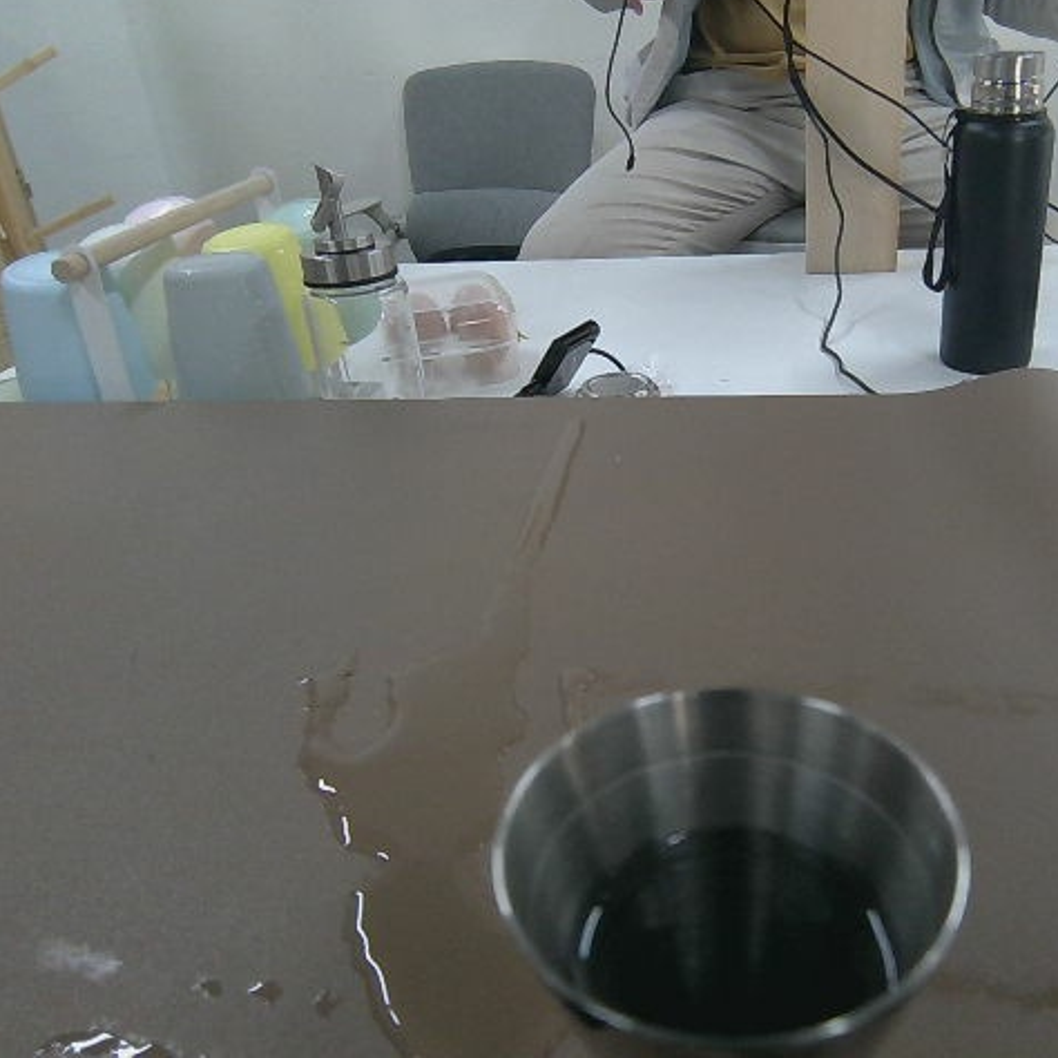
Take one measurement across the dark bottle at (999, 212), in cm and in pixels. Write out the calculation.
Actual span ≈ 7.0 cm
Edges: (948, 208), (1046, 216)
Span in pixels = √((1046 − 948)² + (216 − 208)²) = 98 px
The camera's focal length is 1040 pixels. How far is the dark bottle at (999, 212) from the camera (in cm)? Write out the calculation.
Distance = focal length × actual span / span in pixels = 1040 × 7.0 / 98 = 74.3 cm
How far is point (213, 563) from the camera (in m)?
0.40
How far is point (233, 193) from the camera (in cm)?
71.4
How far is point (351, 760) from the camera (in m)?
0.30
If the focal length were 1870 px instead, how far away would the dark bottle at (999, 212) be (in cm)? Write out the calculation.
Distance = focal length × actual span / span in pixels = 1870 × 7.0 / 98 = 133.6 cm
